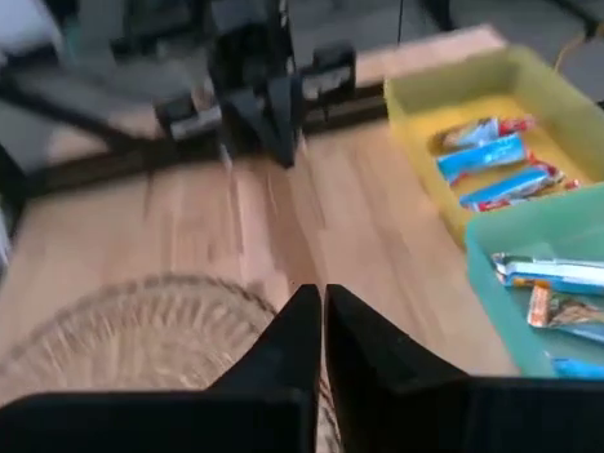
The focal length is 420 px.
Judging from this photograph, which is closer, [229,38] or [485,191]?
[229,38]

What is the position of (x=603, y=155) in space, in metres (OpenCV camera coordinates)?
(0.312, -0.074, 0.451)

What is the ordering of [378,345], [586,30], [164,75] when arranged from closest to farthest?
[378,345] → [164,75] → [586,30]

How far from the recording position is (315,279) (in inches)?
17.56

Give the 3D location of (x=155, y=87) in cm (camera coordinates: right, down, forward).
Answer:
(-27.6, -26.2, 77.5)

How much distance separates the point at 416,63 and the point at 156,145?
0.421 m

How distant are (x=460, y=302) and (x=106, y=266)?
1.316 feet

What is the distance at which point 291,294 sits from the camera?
43.9 centimetres

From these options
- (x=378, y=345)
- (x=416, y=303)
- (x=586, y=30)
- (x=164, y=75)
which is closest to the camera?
(x=378, y=345)

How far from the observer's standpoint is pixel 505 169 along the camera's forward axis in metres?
0.498

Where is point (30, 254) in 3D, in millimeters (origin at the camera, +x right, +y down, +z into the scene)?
(-359, 37, 533)

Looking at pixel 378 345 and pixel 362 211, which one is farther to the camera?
pixel 362 211

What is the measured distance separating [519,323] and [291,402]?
34.5cm

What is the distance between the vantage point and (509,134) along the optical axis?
1.669 ft

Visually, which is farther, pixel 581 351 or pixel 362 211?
pixel 362 211

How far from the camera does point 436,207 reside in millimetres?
481

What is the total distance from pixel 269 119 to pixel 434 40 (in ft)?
1.562

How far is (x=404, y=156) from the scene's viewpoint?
0.548m

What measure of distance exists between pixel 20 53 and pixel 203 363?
3169 millimetres

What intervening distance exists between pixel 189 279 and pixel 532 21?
2540mm

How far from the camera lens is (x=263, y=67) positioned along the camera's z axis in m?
0.375

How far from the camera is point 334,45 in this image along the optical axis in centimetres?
37.7

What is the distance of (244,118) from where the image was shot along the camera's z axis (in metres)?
0.362
